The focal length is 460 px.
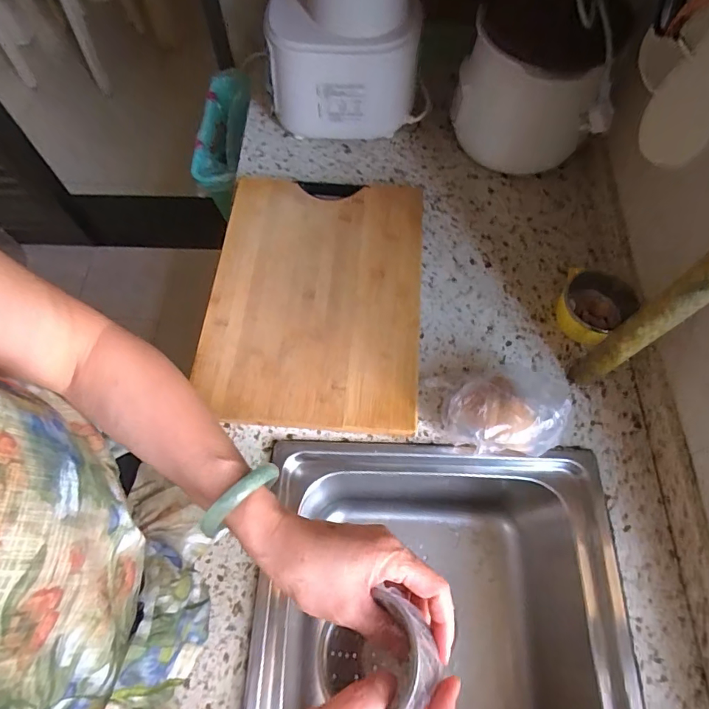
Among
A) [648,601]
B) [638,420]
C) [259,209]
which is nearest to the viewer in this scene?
[648,601]

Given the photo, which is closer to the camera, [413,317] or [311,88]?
[413,317]

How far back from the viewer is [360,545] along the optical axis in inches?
11.95

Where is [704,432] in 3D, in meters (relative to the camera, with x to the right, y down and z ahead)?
(0.399, 0.089, 0.523)

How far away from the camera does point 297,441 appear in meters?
0.574

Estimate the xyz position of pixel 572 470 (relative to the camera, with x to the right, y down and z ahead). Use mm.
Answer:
(265, 142, 557)

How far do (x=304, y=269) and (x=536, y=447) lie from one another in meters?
0.391

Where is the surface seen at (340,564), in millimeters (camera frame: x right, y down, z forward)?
(-9, 135, 293)

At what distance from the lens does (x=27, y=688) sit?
21.4 cm

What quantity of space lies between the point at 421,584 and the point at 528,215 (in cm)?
62.6

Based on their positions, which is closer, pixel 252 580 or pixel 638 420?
pixel 252 580

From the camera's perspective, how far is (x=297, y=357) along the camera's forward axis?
59.8 centimetres

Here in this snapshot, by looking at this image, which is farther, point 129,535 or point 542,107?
point 542,107

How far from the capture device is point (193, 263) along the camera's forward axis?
5.528ft

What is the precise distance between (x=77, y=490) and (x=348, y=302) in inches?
17.78

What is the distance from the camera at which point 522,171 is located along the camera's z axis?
75.8 centimetres

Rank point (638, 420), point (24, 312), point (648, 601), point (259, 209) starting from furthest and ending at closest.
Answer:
1. point (259, 209)
2. point (638, 420)
3. point (648, 601)
4. point (24, 312)

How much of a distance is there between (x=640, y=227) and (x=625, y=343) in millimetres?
439

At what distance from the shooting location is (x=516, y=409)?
517mm

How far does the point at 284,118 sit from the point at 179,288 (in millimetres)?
1103

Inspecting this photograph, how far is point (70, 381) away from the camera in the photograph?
33.5 centimetres

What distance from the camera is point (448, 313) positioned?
0.658m

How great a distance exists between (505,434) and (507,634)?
35.0 centimetres
